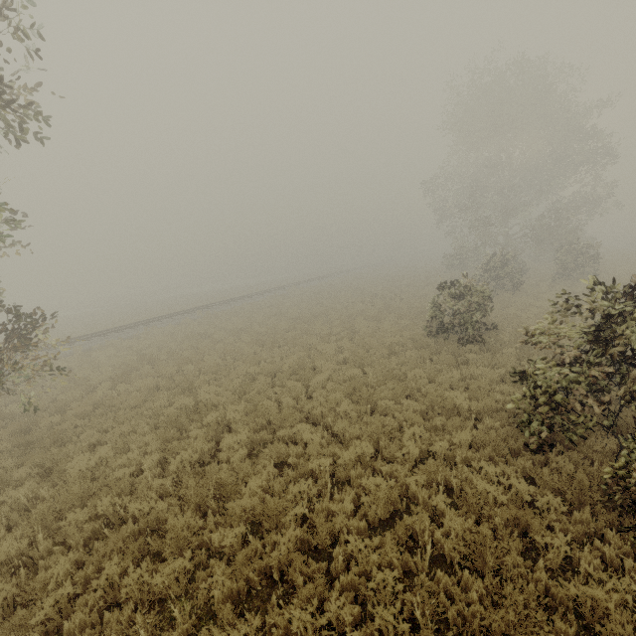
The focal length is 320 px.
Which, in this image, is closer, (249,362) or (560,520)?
(560,520)

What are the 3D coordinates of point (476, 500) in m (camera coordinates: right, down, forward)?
(2.73, 3.14, 5.47)

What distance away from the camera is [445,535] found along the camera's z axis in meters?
5.19

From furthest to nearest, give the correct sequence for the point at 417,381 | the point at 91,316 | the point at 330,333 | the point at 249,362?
the point at 91,316, the point at 330,333, the point at 249,362, the point at 417,381

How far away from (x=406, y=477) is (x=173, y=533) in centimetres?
447

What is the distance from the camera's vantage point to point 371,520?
561cm

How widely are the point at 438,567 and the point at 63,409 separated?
1375 centimetres

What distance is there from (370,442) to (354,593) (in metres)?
3.36

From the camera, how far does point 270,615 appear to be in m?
4.19

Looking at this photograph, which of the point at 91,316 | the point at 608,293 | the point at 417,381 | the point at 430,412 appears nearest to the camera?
the point at 608,293

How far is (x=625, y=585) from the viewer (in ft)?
12.0

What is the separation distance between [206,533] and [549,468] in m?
6.42

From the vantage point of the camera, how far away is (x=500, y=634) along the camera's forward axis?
3846mm

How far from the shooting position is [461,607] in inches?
160

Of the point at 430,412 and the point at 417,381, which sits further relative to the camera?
the point at 417,381

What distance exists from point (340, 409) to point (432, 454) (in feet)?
8.55

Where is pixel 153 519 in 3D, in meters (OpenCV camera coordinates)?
(-3.18, 3.89, 6.15)

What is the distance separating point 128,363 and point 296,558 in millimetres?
14993

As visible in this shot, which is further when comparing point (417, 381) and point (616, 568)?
point (417, 381)
